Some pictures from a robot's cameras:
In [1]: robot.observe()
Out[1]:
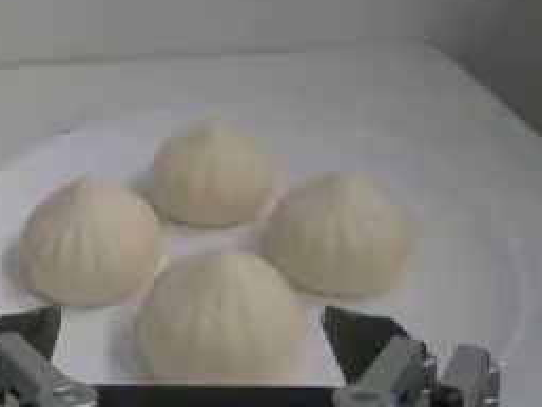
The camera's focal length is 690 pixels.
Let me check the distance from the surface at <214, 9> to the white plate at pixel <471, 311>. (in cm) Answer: 37.5 cm.
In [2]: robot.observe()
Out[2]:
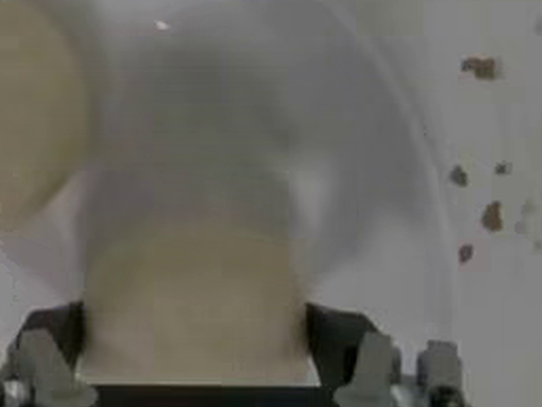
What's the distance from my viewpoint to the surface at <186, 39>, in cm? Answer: 23.0 cm.
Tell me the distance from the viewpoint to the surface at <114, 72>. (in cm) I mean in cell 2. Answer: 23.0 cm.
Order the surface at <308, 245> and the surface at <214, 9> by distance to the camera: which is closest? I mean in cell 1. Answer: The surface at <308, 245>.
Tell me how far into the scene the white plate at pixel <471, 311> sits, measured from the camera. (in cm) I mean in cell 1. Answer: 39.6 cm.
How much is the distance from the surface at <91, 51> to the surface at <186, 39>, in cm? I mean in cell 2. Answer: 3.3 cm.
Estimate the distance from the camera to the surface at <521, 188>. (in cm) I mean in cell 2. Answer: 27.9 cm.
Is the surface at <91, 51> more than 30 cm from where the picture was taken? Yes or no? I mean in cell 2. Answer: No.
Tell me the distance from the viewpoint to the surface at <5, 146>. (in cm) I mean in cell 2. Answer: 20.3 cm.
